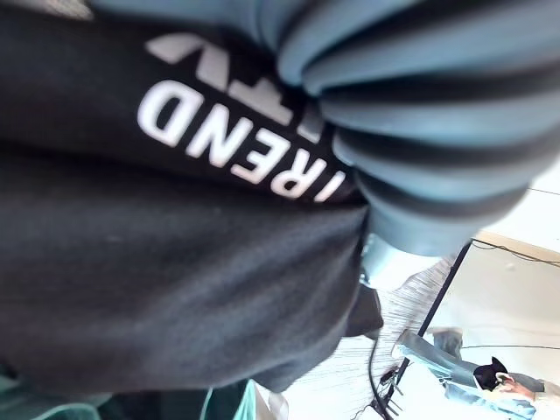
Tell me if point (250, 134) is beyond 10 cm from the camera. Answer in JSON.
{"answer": false}

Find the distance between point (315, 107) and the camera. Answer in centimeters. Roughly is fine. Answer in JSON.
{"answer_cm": 8}

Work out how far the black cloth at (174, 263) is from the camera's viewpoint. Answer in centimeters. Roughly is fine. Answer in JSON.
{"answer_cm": 7}

